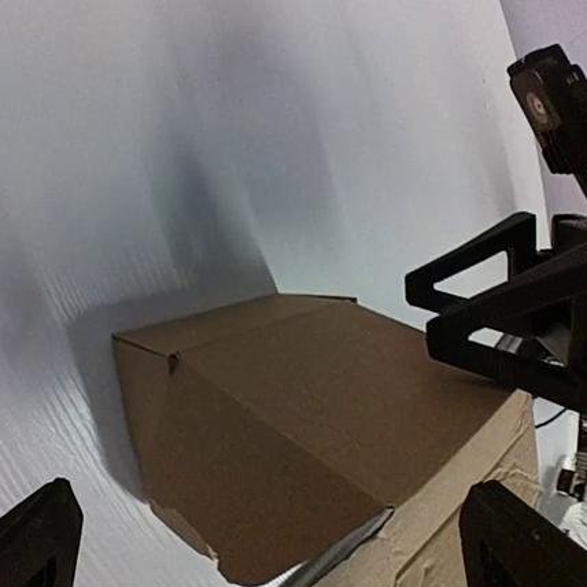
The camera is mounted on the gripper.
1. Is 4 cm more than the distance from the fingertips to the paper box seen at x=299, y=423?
no
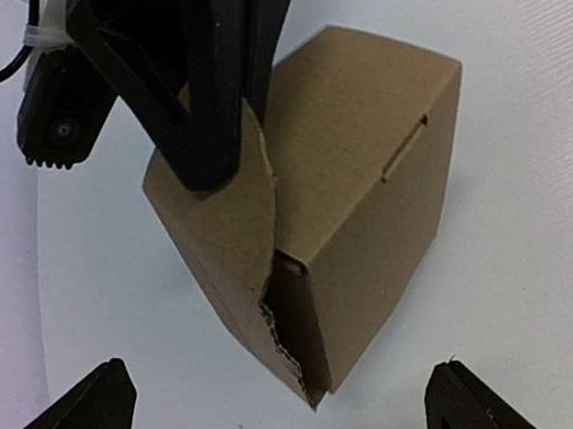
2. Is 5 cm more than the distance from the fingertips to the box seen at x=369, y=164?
no
